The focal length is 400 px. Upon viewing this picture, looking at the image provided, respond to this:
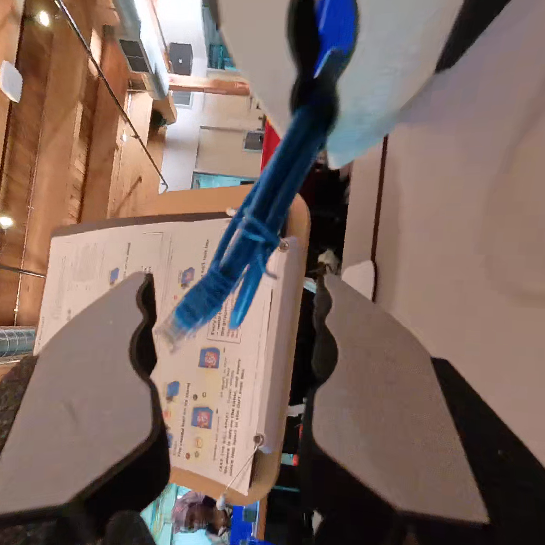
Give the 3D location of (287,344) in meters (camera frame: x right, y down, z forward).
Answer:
(0.012, 0.075, 0.393)

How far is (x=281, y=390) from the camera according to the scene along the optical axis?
1.270 ft

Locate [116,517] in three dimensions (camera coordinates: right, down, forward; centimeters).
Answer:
(-2.4, 3.7, 5.5)

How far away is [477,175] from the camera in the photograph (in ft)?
0.86

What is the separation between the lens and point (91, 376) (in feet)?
0.26

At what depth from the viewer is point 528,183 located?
21.3 centimetres

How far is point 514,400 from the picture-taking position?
0.634 feet

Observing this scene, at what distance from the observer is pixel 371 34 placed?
0.11 meters

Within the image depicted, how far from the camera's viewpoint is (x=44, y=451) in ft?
0.21

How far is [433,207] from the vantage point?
12.68 inches

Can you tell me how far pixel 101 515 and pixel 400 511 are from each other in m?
0.05

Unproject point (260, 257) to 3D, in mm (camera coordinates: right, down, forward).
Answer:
(-5, -4, 135)

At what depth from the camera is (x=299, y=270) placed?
40.9 centimetres
